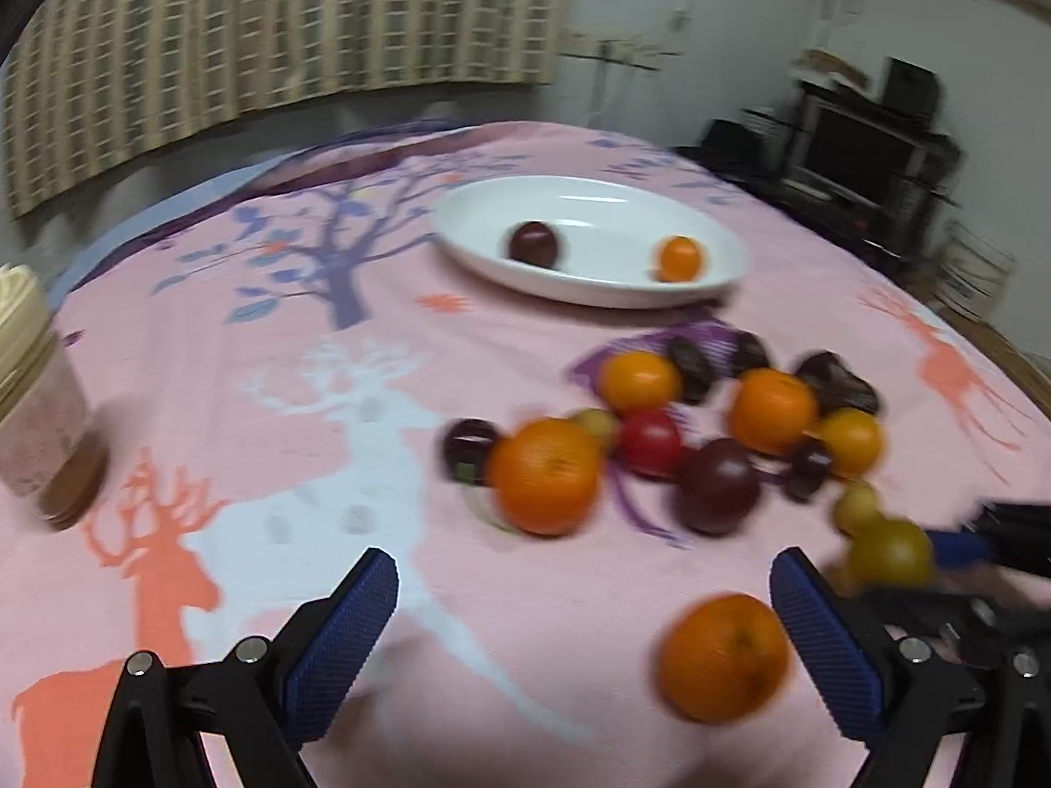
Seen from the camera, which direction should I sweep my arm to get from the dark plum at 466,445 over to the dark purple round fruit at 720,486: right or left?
right

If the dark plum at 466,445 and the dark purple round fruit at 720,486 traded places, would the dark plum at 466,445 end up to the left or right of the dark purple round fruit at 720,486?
right

